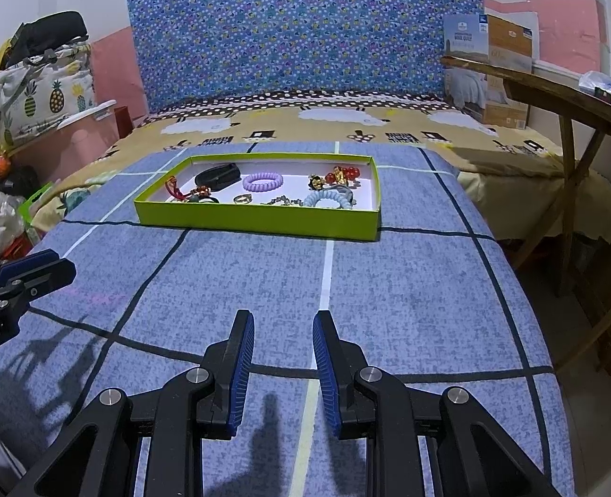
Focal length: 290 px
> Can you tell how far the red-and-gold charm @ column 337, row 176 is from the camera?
That's 35.2 centimeters.
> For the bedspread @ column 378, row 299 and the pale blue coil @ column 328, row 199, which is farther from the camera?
Probably the pale blue coil.
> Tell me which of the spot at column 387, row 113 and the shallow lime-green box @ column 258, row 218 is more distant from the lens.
The spot at column 387, row 113 is deeper.
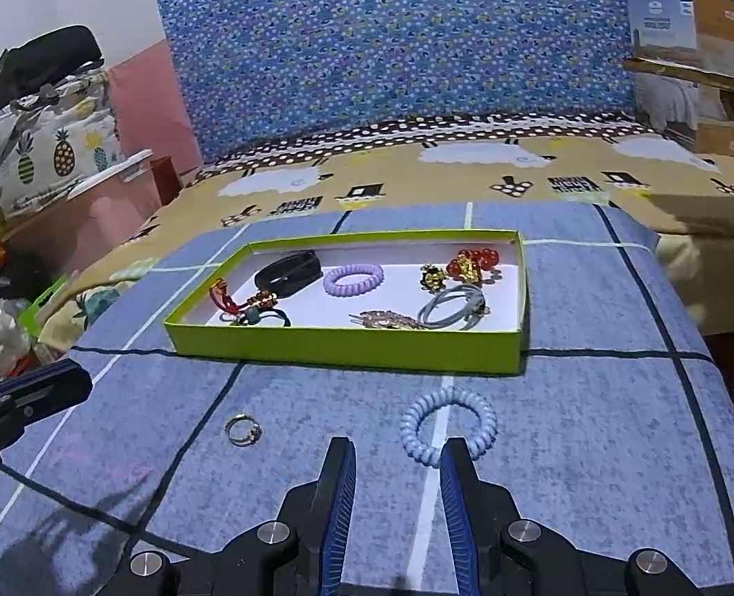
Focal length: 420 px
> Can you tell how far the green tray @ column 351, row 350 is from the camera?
That's 27.5 centimeters.
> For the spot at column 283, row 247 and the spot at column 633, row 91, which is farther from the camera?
Probably the spot at column 633, row 91.
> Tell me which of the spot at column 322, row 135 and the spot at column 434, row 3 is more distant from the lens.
The spot at column 322, row 135 is deeper.
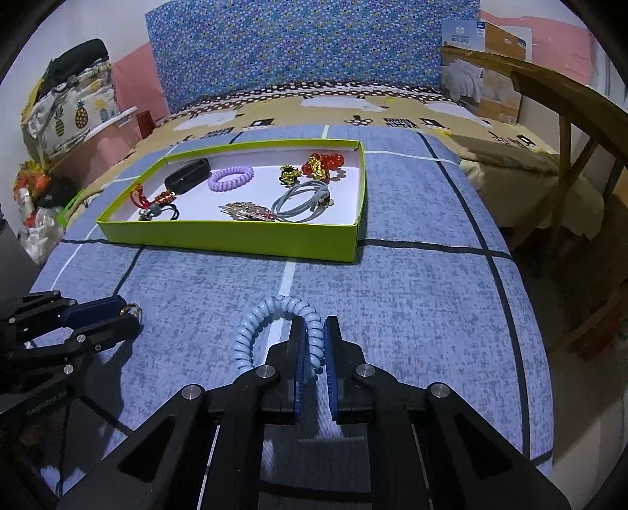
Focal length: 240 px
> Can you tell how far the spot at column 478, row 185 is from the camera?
That's 44.1 centimeters.
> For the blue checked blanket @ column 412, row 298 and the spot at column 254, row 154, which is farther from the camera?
Probably the spot at column 254, row 154.
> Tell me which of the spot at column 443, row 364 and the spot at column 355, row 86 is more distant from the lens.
The spot at column 355, row 86 is deeper.
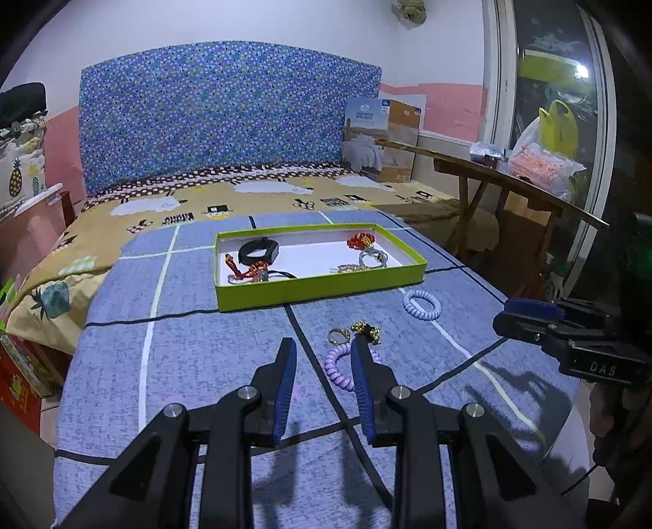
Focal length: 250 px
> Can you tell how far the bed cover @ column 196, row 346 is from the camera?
That's 21.3 centimeters.
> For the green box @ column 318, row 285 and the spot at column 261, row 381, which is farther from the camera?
Probably the green box @ column 318, row 285.
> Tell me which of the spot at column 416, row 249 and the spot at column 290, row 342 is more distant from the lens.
The spot at column 416, row 249 is deeper.
